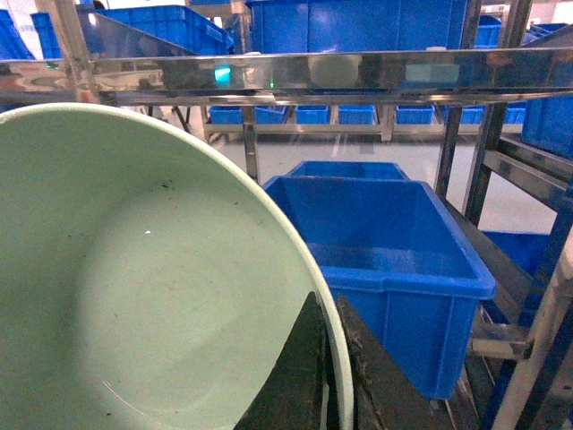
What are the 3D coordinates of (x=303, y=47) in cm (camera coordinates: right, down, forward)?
(2.3, -38.5, 78.6)

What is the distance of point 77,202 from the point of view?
11.0cm

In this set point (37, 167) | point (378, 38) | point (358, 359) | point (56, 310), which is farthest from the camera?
point (378, 38)

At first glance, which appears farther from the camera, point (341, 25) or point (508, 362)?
point (341, 25)

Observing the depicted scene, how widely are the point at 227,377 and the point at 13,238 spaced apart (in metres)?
0.077

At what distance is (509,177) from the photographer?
0.885 m

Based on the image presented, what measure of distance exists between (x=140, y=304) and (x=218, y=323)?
0.091 feet

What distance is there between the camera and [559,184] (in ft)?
2.283

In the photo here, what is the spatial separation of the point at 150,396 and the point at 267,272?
6.1cm

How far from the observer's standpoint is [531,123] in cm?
103.8

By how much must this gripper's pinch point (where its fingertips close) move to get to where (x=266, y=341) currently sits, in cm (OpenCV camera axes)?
(-1.7, 1.2, 0.5)

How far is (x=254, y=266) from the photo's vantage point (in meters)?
0.103

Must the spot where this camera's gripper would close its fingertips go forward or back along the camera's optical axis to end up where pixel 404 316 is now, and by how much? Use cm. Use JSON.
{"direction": "forward", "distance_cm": 29.7}

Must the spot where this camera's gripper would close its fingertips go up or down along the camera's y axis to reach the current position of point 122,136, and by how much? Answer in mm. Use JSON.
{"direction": "up", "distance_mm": 43}

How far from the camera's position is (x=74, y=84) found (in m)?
0.478

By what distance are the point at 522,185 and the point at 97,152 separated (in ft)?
3.070

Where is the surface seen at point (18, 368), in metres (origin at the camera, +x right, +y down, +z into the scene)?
(-0.086, 0.045, 0.112)

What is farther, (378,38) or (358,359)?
(378,38)

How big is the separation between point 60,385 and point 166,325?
3.9 cm

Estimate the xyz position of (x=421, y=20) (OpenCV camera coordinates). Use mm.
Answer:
(258, -412, 724)

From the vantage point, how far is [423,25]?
2.386 ft

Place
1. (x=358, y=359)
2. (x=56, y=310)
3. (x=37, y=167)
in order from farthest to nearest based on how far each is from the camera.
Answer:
(x=56, y=310), (x=37, y=167), (x=358, y=359)

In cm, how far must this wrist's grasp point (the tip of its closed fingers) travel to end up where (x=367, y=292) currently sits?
30.4

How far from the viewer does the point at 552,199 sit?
0.704 metres

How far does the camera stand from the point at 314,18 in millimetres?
762

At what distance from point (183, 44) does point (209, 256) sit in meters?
0.900

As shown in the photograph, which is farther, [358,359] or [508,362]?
[508,362]
